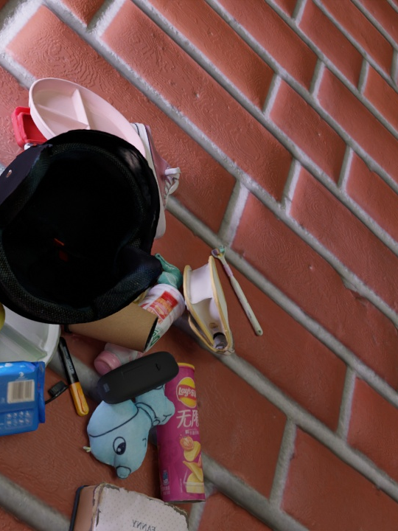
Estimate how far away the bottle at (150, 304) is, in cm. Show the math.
Edges: (96, 371), (178, 290)
Physical size parallel to the image plane ≈ 18.7 cm
Apparent size = sqrt((178 - 96)^2 + (371 - 290)^2) = 115 px
Focal length ≈ 680 px
Depth = focal length * physical size / apparent size = 680 * 18.7 / 115 = 110.6 cm
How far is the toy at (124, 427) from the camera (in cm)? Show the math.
Edges: (160, 386), (109, 466)
Physical size parallel to the image plane ≈ 14.3 cm
Apparent size = sqrt((160 - 109)^2 + (466 - 386)^2) = 95 px
Depth = focal length * physical size / apparent size = 680 * 14.3 / 95 = 102.4 cm
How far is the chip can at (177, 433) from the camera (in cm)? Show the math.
Edges: (179, 362), (192, 502)
Physical size parallel to the image plane ≈ 22.1 cm
Apparent size = sqrt((192 - 179)^2 + (502 - 362)^2) = 141 px
Depth = focal length * physical size / apparent size = 680 * 22.1 / 141 = 106.6 cm
